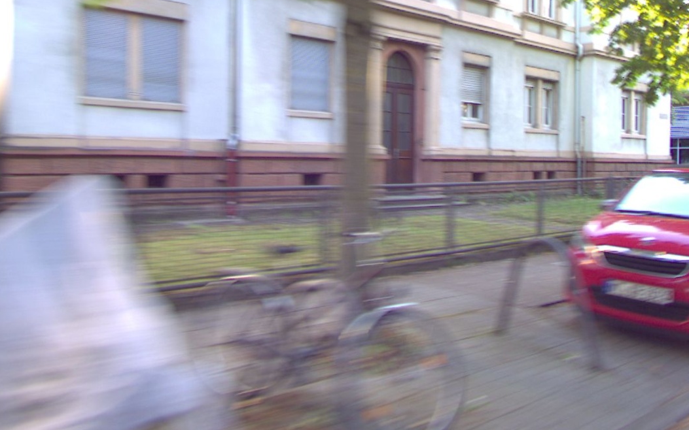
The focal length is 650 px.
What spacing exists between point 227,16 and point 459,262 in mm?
7266

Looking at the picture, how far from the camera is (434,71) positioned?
16466 mm

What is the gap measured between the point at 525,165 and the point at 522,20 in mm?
4289

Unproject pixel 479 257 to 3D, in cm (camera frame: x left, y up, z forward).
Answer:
(-181, -55, 885)

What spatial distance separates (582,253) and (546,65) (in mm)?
16195

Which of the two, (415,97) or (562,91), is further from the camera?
(562,91)

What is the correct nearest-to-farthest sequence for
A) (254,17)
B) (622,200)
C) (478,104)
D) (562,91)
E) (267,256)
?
(622,200)
(267,256)
(254,17)
(478,104)
(562,91)

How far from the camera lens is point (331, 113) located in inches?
567

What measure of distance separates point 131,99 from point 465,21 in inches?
371

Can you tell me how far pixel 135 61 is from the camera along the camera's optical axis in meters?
11.7

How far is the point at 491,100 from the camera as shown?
60.2 ft

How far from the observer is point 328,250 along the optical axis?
846 centimetres

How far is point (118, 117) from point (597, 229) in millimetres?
8736

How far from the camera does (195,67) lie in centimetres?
1242

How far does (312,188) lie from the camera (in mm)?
14073

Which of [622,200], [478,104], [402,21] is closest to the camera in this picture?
[622,200]

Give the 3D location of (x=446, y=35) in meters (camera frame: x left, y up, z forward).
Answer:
(-2.68, 4.54, 16.82)

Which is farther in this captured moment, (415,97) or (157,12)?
(415,97)

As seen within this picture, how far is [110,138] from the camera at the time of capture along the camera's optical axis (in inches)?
449

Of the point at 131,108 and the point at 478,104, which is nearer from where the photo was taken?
the point at 131,108

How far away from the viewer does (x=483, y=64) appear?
18.2 m

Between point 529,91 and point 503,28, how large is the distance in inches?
115

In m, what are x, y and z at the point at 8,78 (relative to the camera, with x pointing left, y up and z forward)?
(5.44, 2.11, 10.24)
